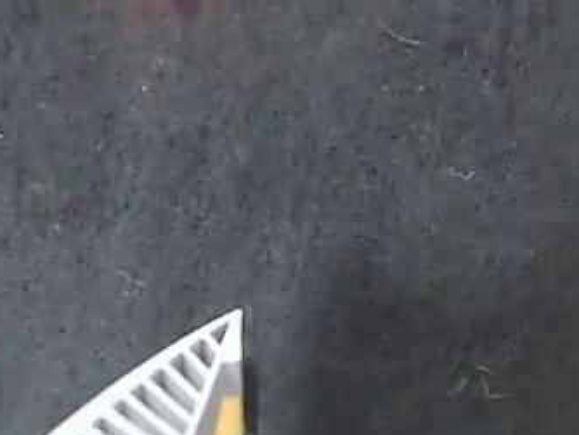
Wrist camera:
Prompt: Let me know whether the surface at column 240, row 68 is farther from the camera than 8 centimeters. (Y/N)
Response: Y.

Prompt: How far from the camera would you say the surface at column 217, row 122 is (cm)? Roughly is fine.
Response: Close to 15 centimeters.

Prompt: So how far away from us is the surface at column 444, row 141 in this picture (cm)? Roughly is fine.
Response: I'd estimate 15 centimeters.

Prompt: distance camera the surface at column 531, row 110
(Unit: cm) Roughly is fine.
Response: Somewhere near 14 centimeters.

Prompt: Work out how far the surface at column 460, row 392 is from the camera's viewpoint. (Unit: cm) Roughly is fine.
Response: Around 14 centimeters.

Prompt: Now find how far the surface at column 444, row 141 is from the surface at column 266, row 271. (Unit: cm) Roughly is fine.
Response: The distance is about 4 centimeters.

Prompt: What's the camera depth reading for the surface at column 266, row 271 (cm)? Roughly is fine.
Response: It's 15 centimeters away.

